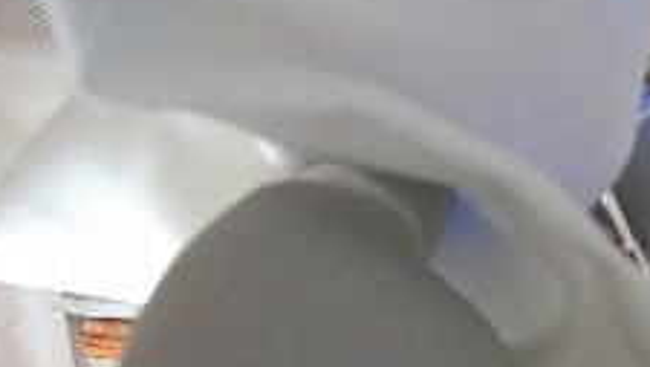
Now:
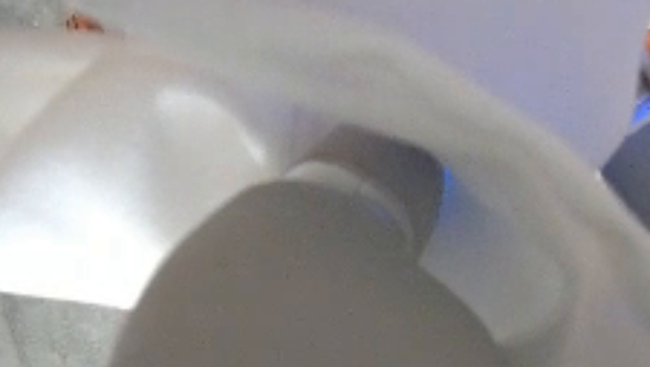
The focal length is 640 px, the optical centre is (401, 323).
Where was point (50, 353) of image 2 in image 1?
out of view
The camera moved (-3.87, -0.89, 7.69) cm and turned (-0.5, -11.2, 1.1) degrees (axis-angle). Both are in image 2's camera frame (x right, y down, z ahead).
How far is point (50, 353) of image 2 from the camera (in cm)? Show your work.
Match in image 1: out of view, so can't triangulate
Estimated depth ~ 89.4 cm
